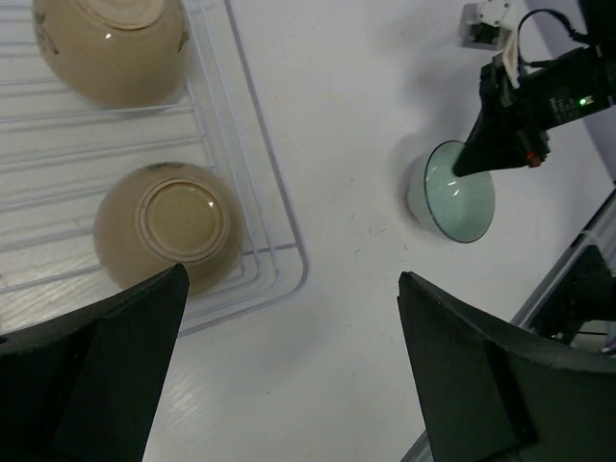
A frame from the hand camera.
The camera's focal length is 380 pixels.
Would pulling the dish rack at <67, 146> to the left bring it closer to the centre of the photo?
No.

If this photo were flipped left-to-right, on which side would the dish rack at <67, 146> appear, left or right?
Right.

